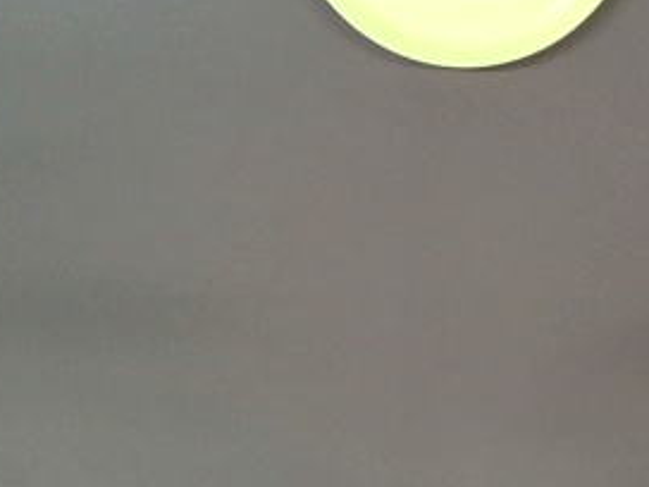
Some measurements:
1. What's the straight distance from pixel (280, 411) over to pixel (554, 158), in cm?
23.7 centimetres
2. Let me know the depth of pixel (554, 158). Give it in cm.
51.1 centimetres
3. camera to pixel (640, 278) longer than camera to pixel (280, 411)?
nope
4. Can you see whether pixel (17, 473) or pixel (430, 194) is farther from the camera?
pixel (17, 473)
